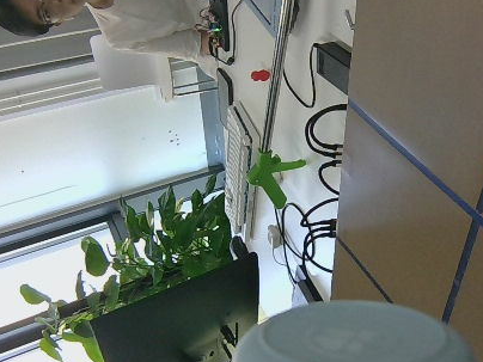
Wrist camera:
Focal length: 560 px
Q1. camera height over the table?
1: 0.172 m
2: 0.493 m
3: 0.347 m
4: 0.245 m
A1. 3

